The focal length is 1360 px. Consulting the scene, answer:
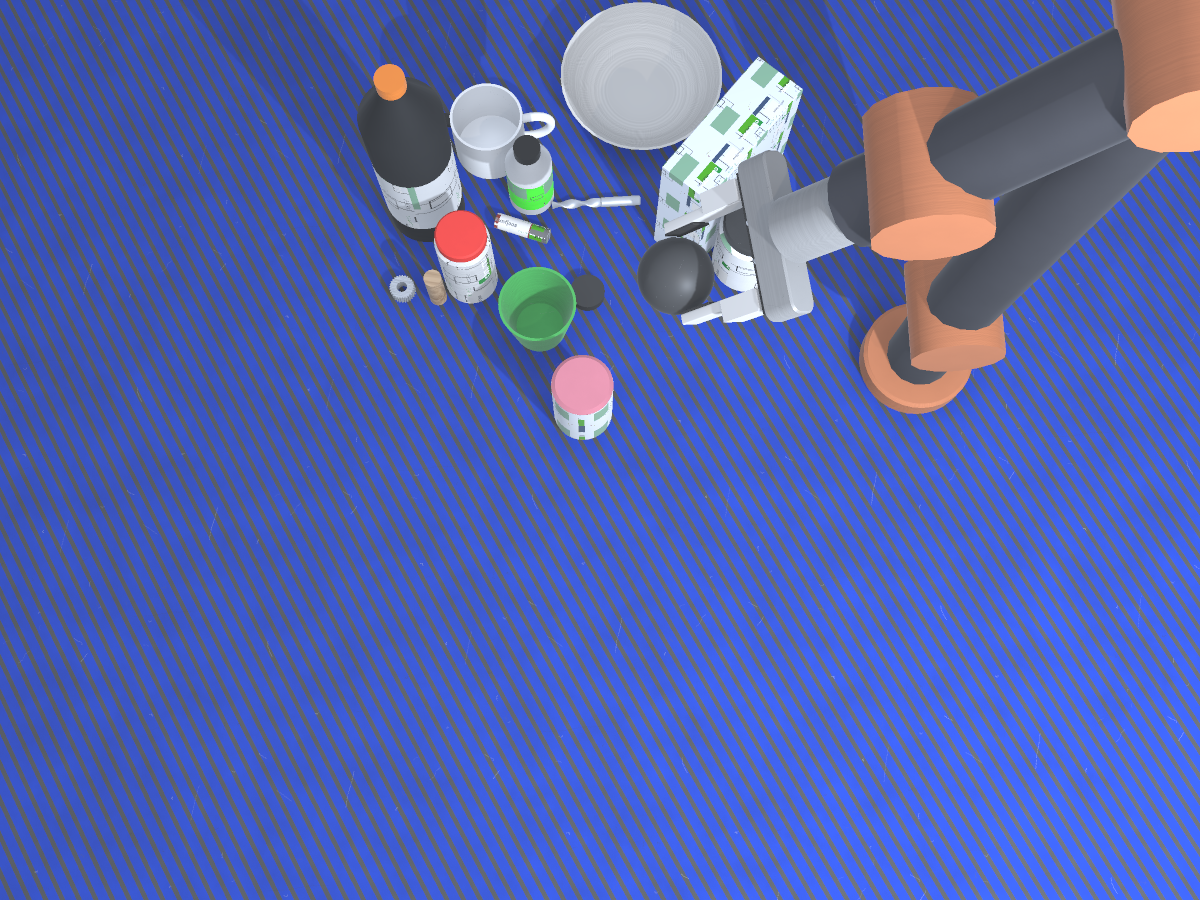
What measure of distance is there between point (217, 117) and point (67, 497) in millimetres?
485

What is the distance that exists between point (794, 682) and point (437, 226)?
24.66 inches

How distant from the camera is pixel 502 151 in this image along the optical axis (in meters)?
1.548

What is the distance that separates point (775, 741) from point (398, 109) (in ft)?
2.521

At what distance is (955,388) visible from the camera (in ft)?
4.989

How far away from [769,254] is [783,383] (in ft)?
1.372

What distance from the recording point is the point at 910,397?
1.518m

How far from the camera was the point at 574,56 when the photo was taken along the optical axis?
1.615 metres

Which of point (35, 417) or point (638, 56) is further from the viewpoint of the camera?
point (638, 56)

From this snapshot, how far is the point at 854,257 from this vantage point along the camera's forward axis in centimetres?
159.2

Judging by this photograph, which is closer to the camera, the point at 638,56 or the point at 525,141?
the point at 525,141

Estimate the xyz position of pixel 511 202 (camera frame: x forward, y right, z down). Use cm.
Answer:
(160.2, -10.5, -29.2)

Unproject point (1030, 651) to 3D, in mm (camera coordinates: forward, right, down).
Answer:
(1491, 473, 221)

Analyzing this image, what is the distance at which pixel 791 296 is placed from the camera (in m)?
1.142

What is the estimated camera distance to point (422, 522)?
4.985 ft

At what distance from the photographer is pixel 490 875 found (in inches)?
56.52

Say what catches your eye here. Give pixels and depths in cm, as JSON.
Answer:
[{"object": "box", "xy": [727, 144], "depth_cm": 140.4}]
